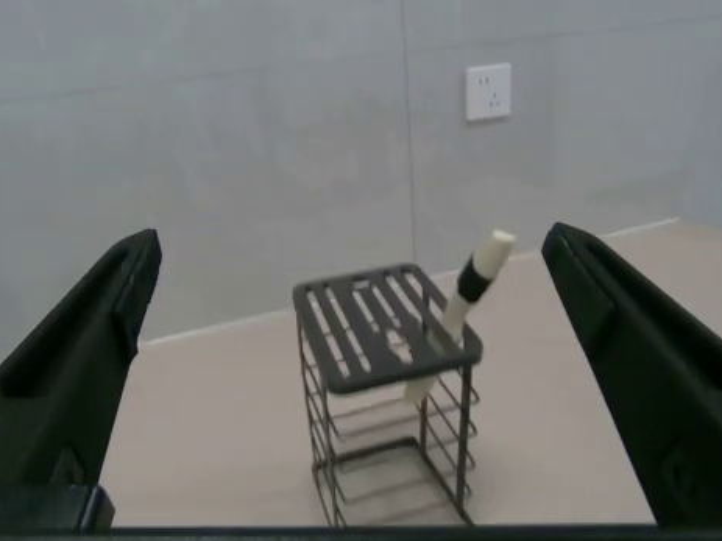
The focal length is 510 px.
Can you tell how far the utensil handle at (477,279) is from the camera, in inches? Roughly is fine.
13 inches, roughly.
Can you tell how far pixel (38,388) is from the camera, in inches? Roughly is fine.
3 inches, roughly.
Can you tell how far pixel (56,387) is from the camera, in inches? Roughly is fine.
3 inches, roughly.
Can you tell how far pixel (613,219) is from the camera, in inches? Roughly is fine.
43 inches, roughly.
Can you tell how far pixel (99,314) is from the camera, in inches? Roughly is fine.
4 inches, roughly.
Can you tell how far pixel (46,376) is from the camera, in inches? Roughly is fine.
3 inches, roughly.
